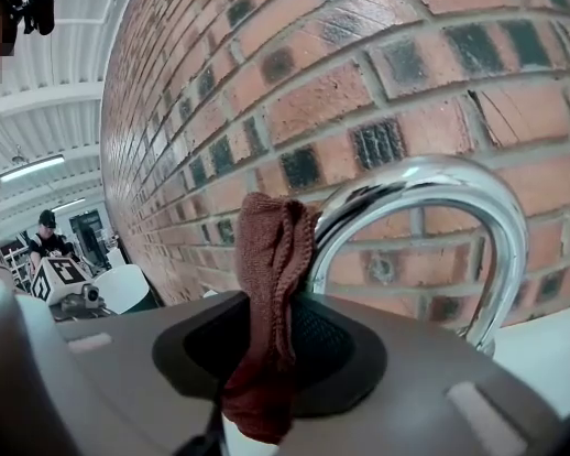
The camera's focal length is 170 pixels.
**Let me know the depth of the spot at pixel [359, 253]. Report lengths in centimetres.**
The camera sees the spot at pixel [359, 253] at a depth of 17.7 centimetres.

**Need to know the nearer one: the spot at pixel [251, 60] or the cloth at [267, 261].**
The spot at pixel [251, 60] and the cloth at [267, 261] differ in depth, and the closer of them is the cloth at [267, 261].

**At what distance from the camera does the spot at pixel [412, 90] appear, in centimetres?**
In this image, the depth of the spot at pixel [412, 90] is roughly 9.1 centimetres.

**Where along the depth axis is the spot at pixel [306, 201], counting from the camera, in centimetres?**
Looking through the camera, the spot at pixel [306, 201] is about 18.5 centimetres away.

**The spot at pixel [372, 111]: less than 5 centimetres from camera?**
no

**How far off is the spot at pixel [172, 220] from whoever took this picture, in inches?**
The depth of the spot at pixel [172, 220] is 16.7 inches.

